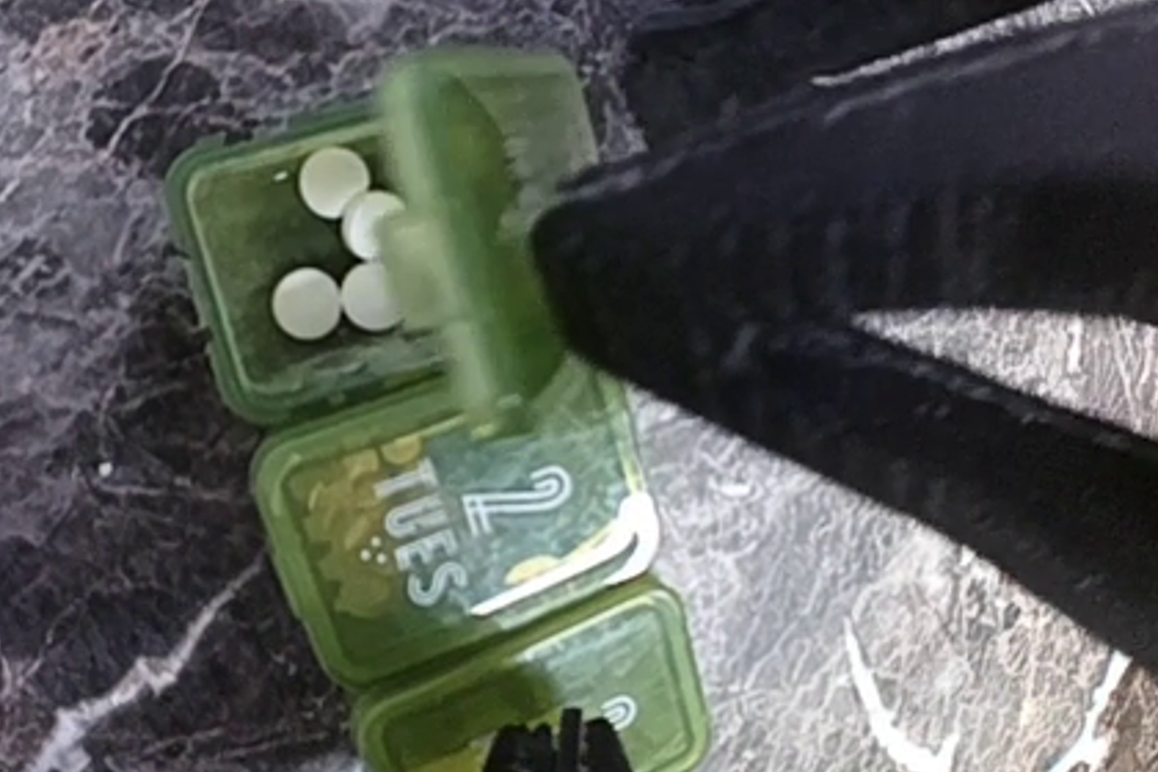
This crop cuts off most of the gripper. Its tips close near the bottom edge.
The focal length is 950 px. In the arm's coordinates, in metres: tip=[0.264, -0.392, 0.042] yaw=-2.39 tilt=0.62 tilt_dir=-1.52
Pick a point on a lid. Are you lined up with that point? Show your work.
Lid: pixel (428, 536)
Going straight down, the gripper lands at: (467, 669)
Offset right in the image: about -0.013 m
Offset up in the image: about 0.026 m
Image right, in the arm's axes = (cos(yaw), sin(yaw)) = (cos(-2.39), sin(-2.39)) = (-0.731, -0.683)
Image up, in the arm's axes = (-sin(yaw), cos(yaw)) = (0.683, -0.731)
Move = offset right * image right + offset up * image up = -0.013 * (-0.731, -0.683) + 0.026 * (0.683, -0.731) = (0.027, -0.010) m
Goal = tip + move = (0.264, -0.392) + (0.027, -0.010) = (0.291, -0.402) m
Distance to move = sqrt(0.027^2 + (-0.010)^2) = 0.029 m
Lined up (within 0.02 m)? 0.029 >= 0.02, so no
